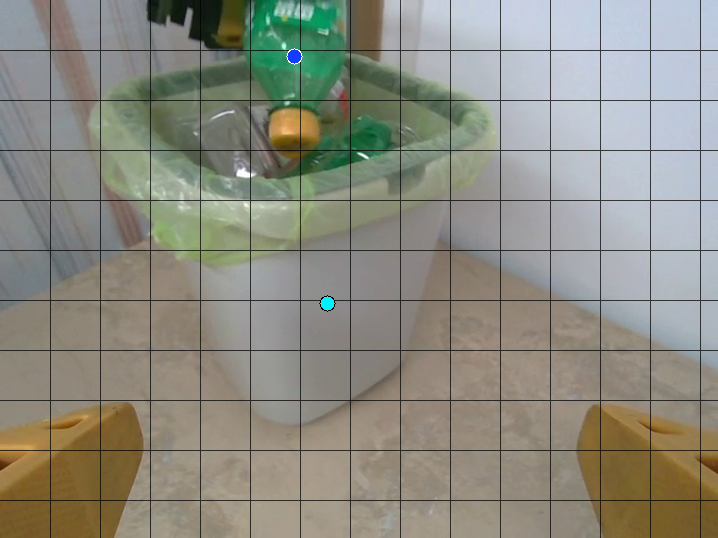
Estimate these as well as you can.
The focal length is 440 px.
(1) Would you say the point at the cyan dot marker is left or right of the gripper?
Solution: left
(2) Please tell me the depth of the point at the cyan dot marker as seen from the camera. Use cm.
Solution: 33 cm
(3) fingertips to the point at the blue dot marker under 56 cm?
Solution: yes
